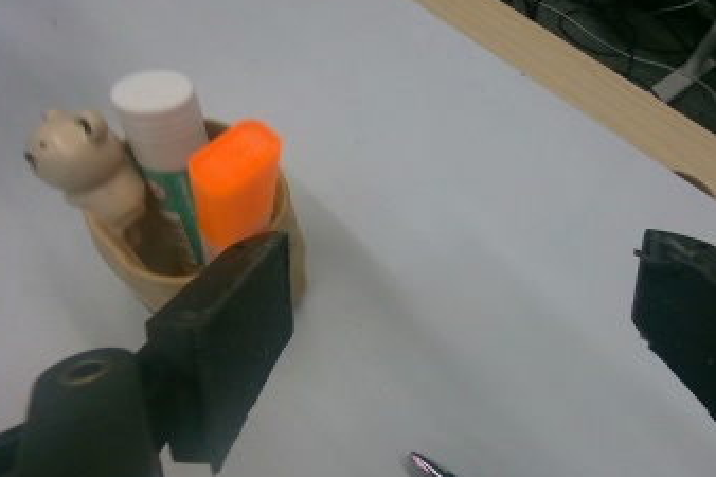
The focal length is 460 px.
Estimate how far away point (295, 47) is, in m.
0.340
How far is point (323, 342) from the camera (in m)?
0.219
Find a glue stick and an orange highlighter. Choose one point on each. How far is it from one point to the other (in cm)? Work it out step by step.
Glue stick: at (155, 96), depth ≈ 15.0 cm
Orange highlighter: at (231, 166), depth ≈ 11.5 cm
Gap across the image ≈ 4.9 cm
Depth gap = 15.0 - 11.5 = 3.5 cm
Distance = sqrt(gap across the image^2 + depth gap^2) = sqrt(4.9^2 + 3.5^2) = 6.0 cm
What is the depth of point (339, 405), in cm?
20.5
